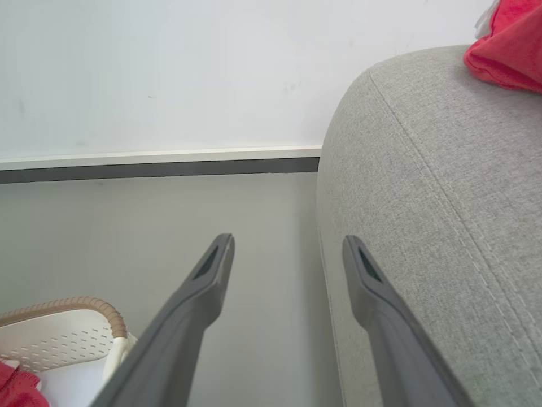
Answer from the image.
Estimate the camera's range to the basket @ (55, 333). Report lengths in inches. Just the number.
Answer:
12.3
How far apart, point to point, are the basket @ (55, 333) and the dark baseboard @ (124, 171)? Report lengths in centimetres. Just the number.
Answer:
45.0
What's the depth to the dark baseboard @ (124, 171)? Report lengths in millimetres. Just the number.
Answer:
689
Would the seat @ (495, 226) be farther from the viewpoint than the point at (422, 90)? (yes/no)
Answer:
No.
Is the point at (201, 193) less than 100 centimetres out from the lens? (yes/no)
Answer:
Yes.
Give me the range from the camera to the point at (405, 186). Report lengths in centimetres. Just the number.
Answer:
17.1
